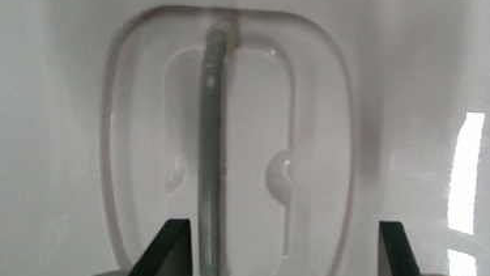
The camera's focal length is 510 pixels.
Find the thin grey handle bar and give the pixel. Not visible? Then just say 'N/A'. (211, 183)
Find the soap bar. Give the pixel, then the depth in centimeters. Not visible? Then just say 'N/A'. N/A
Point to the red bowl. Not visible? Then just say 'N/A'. N/A
